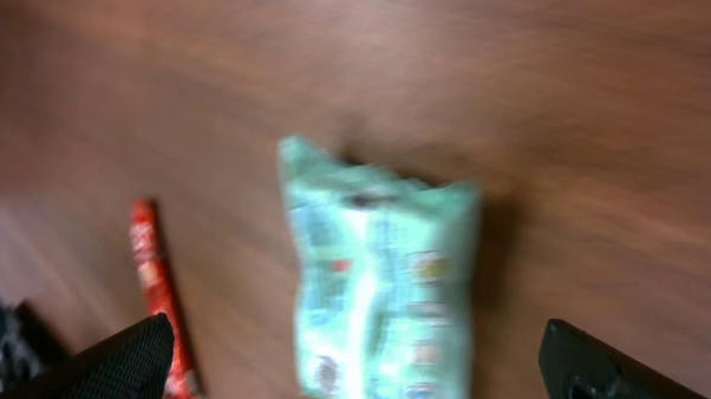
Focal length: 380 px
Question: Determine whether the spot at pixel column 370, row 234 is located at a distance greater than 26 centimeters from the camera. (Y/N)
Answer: N

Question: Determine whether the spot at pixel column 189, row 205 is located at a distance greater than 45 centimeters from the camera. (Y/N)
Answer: N

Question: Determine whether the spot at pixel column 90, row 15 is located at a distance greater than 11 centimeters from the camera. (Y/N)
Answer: Y

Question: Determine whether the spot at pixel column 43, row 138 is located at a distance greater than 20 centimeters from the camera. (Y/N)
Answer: Y

